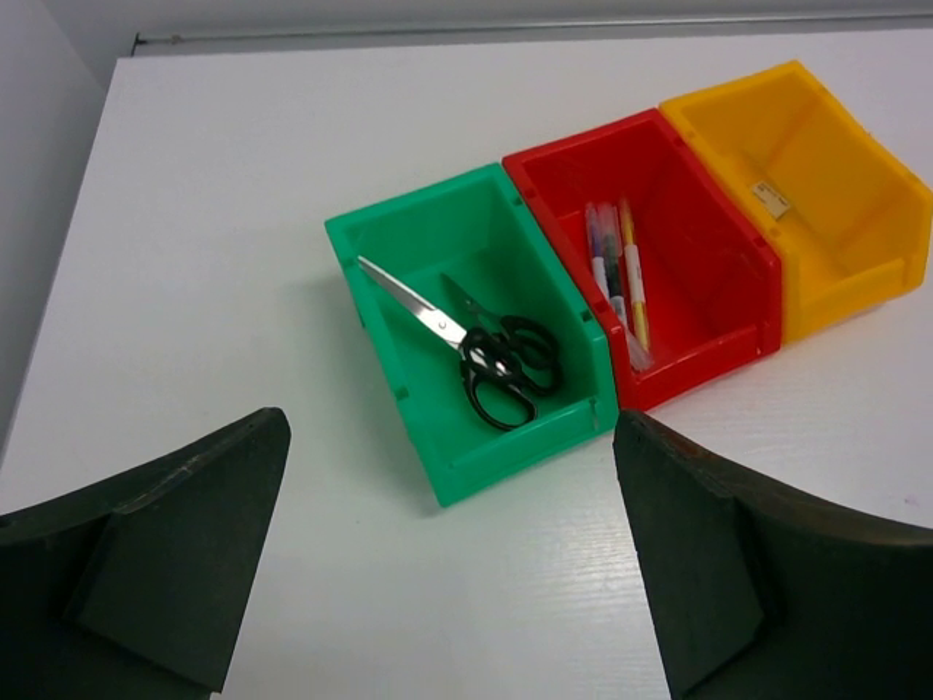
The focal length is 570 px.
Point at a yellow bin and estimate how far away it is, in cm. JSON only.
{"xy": [831, 175], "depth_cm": 39.2}
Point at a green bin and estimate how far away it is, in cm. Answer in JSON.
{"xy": [525, 445], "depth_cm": 31.7}
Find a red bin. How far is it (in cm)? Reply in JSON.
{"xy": [707, 279], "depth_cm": 37.4}
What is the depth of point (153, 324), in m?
0.392
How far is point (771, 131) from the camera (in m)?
0.420
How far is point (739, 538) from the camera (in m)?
0.081
